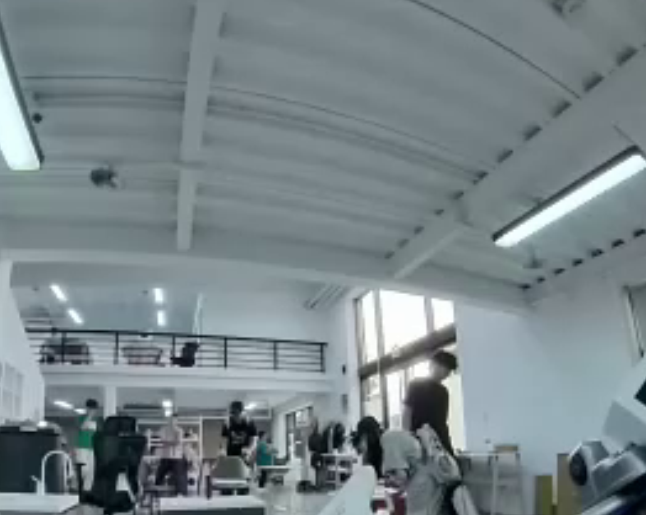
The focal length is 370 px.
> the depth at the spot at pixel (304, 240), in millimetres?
approx. 3403 millimetres
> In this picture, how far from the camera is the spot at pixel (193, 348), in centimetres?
approx. 447.5 centimetres
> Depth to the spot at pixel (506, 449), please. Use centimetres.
approx. 360.7 centimetres
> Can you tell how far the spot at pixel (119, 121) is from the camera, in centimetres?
approx. 206.8 centimetres
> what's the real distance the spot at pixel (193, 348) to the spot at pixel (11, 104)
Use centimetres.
approx. 360.3 centimetres
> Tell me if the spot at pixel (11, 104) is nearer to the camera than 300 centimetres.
yes
